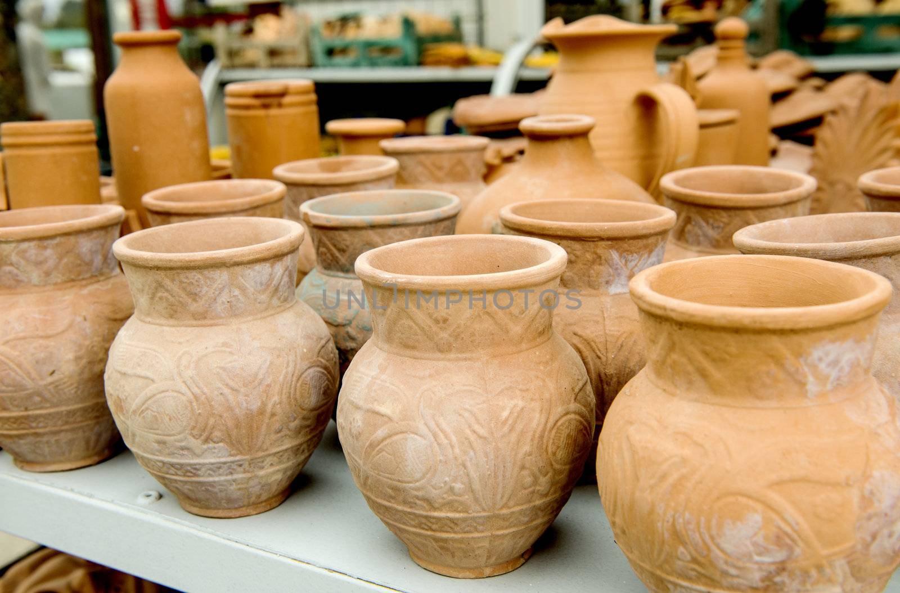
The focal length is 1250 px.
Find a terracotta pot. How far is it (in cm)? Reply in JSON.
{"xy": [464, 399], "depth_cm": 68.3}
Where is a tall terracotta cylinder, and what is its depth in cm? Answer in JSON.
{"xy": [154, 118], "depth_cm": 105.8}
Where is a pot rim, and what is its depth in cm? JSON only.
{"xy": [760, 314], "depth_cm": 60.4}
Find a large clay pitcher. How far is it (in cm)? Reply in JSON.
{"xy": [622, 95], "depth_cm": 102.5}
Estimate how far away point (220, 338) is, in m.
0.76
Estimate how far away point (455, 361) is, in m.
0.69
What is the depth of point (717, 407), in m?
0.63
